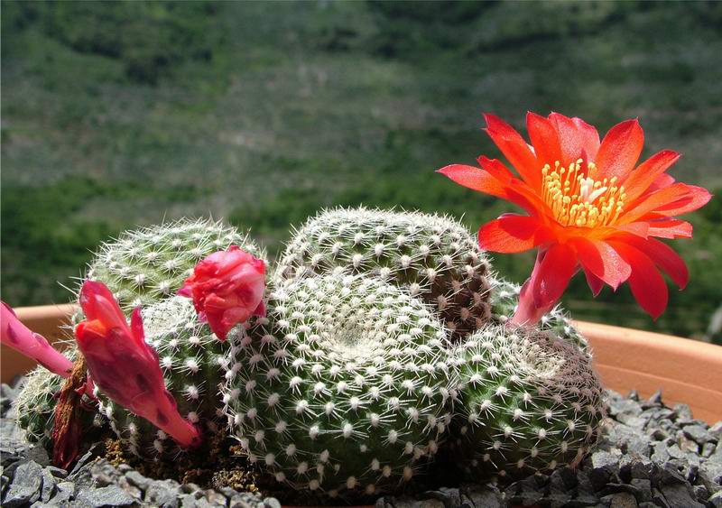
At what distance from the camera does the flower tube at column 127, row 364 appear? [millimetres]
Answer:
178 mm
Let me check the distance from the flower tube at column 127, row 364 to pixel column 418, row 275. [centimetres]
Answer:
5.4 cm
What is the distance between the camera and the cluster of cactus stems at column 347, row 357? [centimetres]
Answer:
18.9 cm
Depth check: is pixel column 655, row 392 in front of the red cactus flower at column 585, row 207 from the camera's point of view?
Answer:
nope
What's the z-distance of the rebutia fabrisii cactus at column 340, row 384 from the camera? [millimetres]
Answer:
185 mm
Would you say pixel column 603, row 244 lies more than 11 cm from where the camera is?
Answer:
yep
